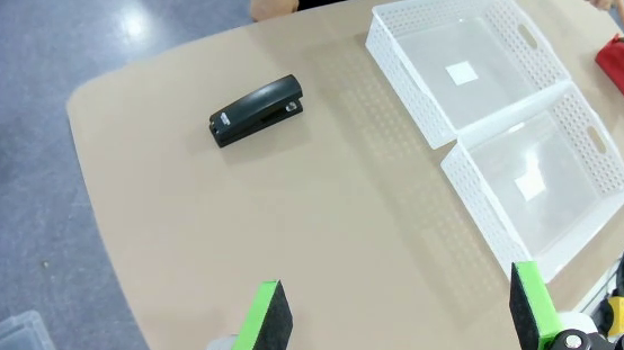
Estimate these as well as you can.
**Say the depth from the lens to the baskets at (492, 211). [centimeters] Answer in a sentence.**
The distance between the lens and the baskets at (492, 211) is 48.6 centimeters.

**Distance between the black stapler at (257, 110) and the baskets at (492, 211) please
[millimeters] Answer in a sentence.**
The direct distance between the black stapler at (257, 110) and the baskets at (492, 211) works out to 308 millimeters.

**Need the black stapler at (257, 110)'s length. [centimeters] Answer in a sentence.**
The estimated length of the black stapler at (257, 110) is 11.7 centimeters.

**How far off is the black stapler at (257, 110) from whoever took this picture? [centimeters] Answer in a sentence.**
Looking through the camera, the black stapler at (257, 110) is about 46.0 centimeters away.

